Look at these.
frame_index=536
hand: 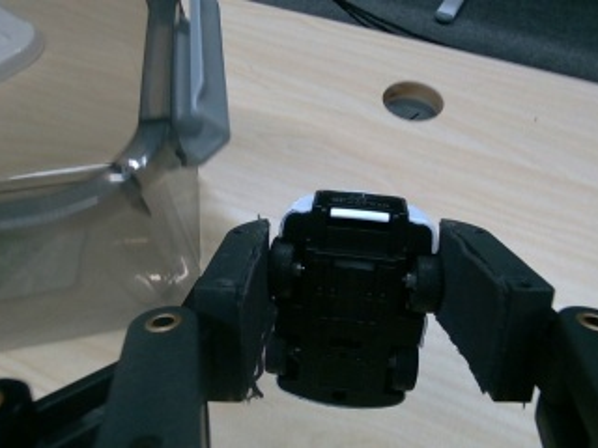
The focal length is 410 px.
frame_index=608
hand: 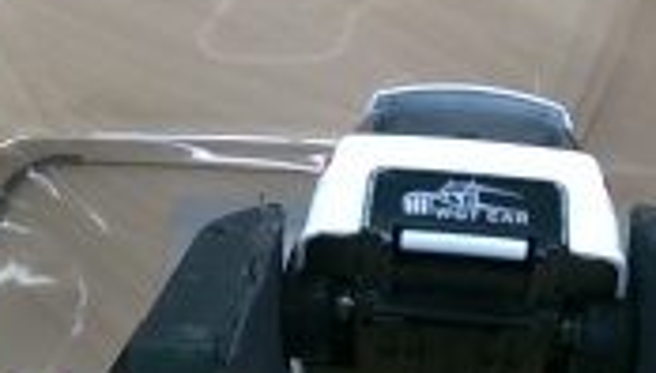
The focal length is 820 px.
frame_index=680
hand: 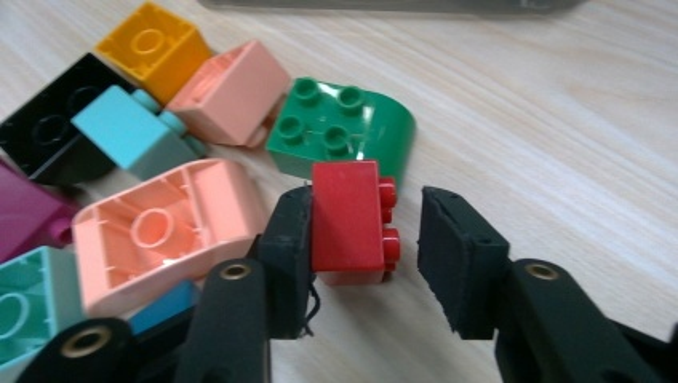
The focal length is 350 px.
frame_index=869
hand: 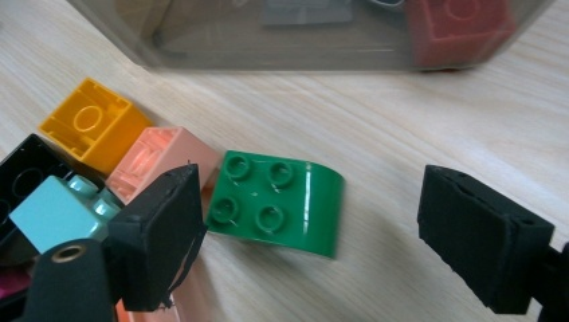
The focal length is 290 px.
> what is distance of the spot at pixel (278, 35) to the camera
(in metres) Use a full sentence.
The photo places the spot at pixel (278, 35) at a depth of 0.157 m.
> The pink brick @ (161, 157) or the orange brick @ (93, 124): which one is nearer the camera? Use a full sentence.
Of the pink brick @ (161, 157) and the orange brick @ (93, 124), the camera is closer to the pink brick.
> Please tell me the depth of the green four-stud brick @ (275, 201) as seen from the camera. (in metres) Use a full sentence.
From the lens, the green four-stud brick @ (275, 201) is about 0.105 m away.
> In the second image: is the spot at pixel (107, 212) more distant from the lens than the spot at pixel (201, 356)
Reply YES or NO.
YES.
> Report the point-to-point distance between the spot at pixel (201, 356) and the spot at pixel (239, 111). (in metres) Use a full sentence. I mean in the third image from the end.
A straight line from the spot at pixel (201, 356) to the spot at pixel (239, 111) would be 0.237 m long.
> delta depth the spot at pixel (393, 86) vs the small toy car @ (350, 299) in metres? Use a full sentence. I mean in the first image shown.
Seen from the camera, the spot at pixel (393, 86) lies further off than the small toy car @ (350, 299) by about 0.246 m.
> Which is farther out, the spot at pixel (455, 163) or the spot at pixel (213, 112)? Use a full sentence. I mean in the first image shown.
Of the two, the spot at pixel (455, 163) and the spot at pixel (213, 112), the farther is the spot at pixel (455, 163).
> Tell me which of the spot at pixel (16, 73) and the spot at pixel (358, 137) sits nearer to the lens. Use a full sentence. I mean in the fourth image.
In the comparison between the spot at pixel (16, 73) and the spot at pixel (358, 137), the closer to the camera is the spot at pixel (358, 137).
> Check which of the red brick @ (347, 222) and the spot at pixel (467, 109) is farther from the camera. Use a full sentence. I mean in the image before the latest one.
Given the red brick @ (347, 222) and the spot at pixel (467, 109), the farther one from the lens is the spot at pixel (467, 109).
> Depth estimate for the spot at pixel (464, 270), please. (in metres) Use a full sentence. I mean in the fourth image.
Measured from the camera, the spot at pixel (464, 270) is 0.073 m away.
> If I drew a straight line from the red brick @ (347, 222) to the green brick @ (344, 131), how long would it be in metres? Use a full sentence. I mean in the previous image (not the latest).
The Euclidean distance from the red brick @ (347, 222) to the green brick @ (344, 131) measures 0.041 m.
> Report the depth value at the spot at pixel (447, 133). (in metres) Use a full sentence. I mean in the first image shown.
The range from the camera to the spot at pixel (447, 133) is 0.307 m.
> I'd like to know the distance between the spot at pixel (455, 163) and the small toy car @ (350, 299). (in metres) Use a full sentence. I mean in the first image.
Measured in 3D, the distance from the spot at pixel (455, 163) to the small toy car @ (350, 299) is 0.227 m.
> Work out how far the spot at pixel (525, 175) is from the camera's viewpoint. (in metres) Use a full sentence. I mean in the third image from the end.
The estimated depth of the spot at pixel (525, 175) from the camera is 0.100 m.
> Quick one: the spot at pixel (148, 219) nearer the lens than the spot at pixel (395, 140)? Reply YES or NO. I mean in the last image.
YES.
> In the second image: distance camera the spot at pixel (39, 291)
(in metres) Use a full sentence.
The spot at pixel (39, 291) lies at roughly 0.268 m from the camera.
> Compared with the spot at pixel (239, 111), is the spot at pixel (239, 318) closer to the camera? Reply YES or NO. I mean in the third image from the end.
YES.
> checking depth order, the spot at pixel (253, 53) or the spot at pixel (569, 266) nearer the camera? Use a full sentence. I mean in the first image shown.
Of the spot at pixel (569, 266) and the spot at pixel (253, 53), the one nearer the lens is the spot at pixel (569, 266).
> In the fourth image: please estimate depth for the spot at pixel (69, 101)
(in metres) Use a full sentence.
Relative to the camera, the spot at pixel (69, 101) sits at a depth of 0.131 m.
